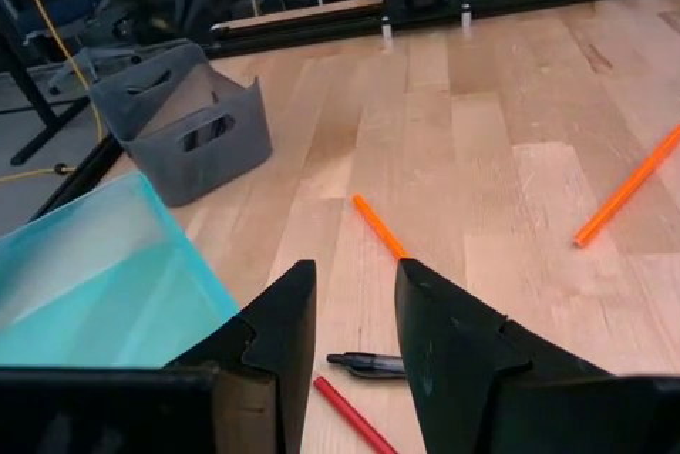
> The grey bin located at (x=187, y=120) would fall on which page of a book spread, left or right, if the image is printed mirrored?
right
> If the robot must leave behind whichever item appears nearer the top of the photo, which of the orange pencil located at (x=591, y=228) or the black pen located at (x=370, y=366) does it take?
the black pen
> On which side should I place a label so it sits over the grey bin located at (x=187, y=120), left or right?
left
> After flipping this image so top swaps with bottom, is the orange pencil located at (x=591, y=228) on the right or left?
right
